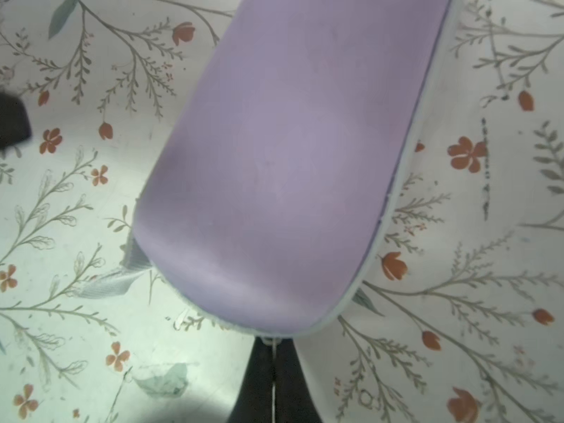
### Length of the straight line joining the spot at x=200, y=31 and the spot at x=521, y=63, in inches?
Around 6.9in.

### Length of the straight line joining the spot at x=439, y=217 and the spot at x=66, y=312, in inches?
Around 7.7in.

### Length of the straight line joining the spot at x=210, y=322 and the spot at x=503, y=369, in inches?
Around 5.0in.

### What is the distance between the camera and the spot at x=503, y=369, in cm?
Around 10.0cm.

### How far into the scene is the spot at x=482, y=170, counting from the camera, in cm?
Around 11.3cm.

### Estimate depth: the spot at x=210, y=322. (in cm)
Around 11.5cm.

